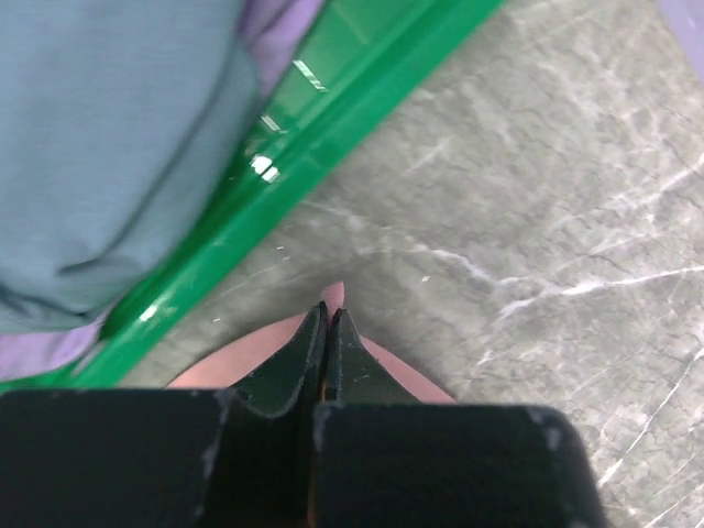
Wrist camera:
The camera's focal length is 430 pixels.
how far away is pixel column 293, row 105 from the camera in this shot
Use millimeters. 187mm
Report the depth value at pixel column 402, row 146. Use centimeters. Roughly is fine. 20cm
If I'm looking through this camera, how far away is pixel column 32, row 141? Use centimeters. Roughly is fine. 12cm
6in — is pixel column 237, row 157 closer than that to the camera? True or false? False
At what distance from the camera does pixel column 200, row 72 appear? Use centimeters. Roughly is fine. 12cm
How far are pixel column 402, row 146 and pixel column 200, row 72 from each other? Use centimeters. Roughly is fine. 10cm
